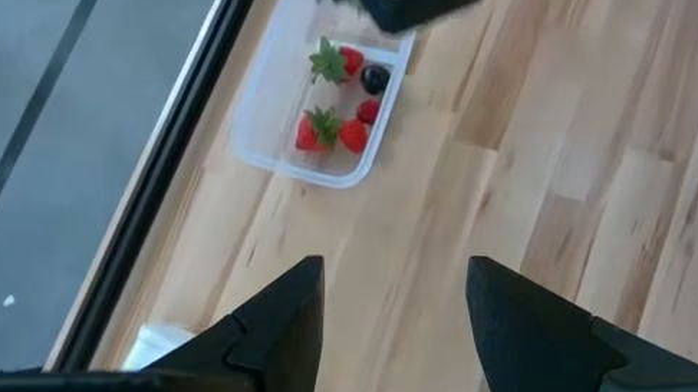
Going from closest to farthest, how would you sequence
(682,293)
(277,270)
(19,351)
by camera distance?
(682,293) < (277,270) < (19,351)

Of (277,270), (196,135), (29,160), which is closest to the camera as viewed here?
(277,270)

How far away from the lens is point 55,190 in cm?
159.5

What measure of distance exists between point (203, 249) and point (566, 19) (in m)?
0.37

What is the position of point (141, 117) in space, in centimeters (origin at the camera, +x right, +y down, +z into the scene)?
(-69.9, -26.6, 158.4)

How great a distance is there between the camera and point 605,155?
35.2 cm

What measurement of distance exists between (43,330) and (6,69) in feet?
3.35

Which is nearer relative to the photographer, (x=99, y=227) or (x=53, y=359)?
(x=53, y=359)

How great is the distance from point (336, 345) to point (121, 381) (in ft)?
1.13

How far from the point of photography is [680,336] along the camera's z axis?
30.8 centimetres

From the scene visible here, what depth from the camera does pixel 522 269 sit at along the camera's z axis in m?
0.34

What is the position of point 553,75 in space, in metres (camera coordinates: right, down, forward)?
(0.169, -0.100, 0.379)

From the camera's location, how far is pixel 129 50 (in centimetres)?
167.0

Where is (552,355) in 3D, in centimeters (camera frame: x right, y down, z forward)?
(3.1, 2.4, 6.9)

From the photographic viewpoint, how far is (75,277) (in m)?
1.49

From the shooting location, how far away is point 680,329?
0.31m

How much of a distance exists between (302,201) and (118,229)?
171 mm

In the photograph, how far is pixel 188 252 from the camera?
417 mm

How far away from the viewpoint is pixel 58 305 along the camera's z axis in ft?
4.86

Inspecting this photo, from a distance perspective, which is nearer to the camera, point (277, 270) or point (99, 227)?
point (277, 270)

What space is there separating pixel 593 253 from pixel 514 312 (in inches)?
11.69

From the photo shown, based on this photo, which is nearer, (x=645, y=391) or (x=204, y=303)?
(x=645, y=391)

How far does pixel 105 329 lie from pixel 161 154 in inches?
6.47
